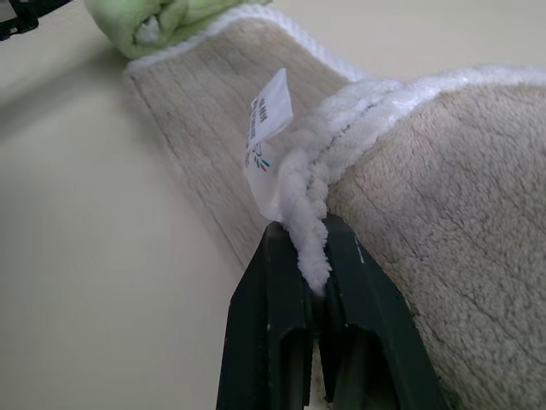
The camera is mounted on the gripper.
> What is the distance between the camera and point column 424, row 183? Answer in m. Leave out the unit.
0.090
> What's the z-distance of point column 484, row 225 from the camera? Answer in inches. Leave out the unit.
3.1
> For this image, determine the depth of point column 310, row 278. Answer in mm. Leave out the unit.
64
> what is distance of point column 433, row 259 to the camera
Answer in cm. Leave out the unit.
7.9
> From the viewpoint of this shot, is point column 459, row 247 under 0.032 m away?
No
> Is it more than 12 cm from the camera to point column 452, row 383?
No
